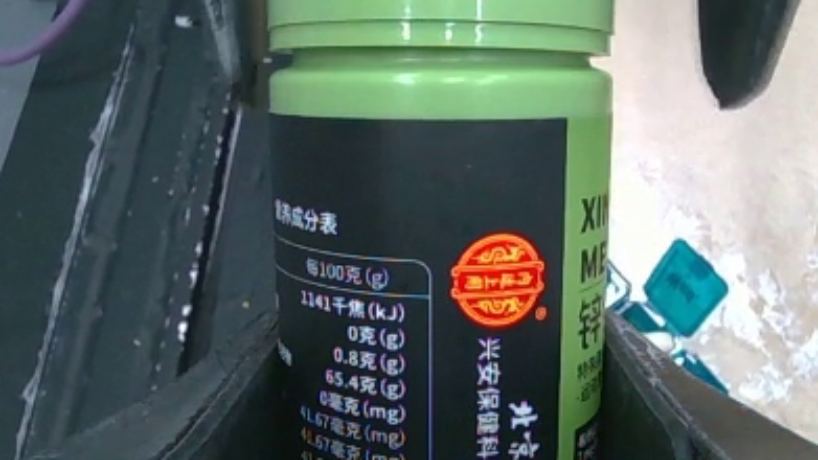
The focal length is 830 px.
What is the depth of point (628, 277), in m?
0.372
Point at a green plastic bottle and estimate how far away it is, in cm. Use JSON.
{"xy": [442, 17], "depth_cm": 9.5}
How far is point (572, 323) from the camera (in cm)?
10.9
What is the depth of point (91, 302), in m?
0.376
